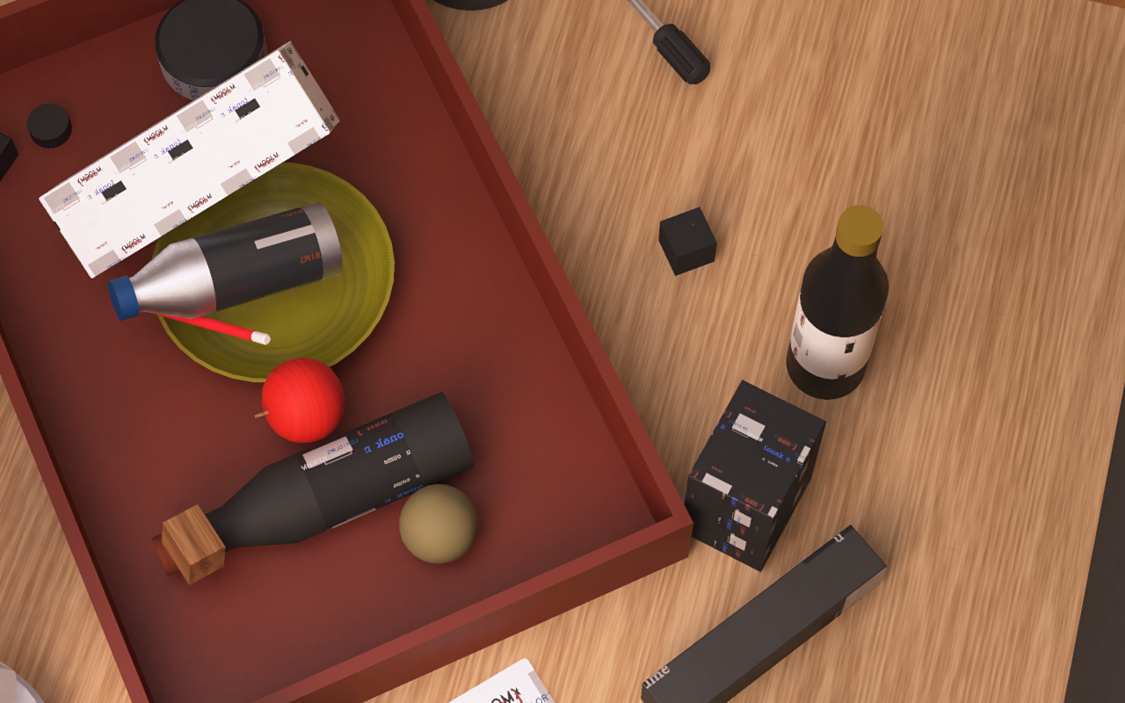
Find the distance between the can located at (207, 44) and the camera. In meters, please. Leave out the unit.
Answer: 1.8
The cap located at (49, 126) — depth? In meters, please. Leave out the unit.
Answer: 1.8
Estimate depth: the ball located at (439, 524). In meters, please. Leave out the unit.
Answer: 1.7
Could you check if the cube located at (687, 241) is closer to the camera than 1 metre?
Answer: no
The spot at pixel (543, 323): less than 4 metres from camera?
Answer: yes
